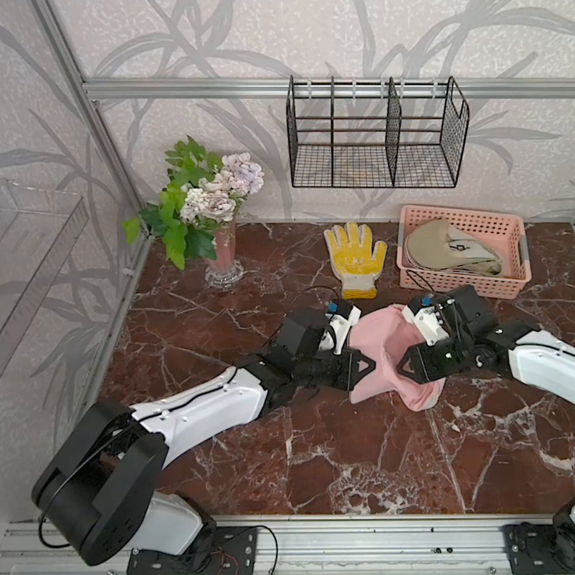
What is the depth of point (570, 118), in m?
1.05
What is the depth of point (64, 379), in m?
0.94
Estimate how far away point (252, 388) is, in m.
0.60
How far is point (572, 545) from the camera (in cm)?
65.1
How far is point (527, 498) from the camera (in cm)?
81.0
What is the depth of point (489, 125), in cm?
106.3
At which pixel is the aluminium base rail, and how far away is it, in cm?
(452, 548), 76.1 cm
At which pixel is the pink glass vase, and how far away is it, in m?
(225, 272), 1.086 m
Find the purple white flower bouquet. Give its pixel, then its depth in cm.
(204, 192), 85.2 cm
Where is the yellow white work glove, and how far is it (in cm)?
(354, 261), 113.9 cm
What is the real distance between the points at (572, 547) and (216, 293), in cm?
82.7
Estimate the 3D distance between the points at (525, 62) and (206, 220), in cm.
71.9
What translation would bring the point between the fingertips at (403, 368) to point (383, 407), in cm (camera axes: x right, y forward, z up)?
-3.4, 4.2, -8.7
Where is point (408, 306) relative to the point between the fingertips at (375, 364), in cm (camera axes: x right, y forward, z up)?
5.9, -0.9, 10.7
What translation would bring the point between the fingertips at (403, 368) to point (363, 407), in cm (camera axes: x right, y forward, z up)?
-7.4, 4.4, -8.8
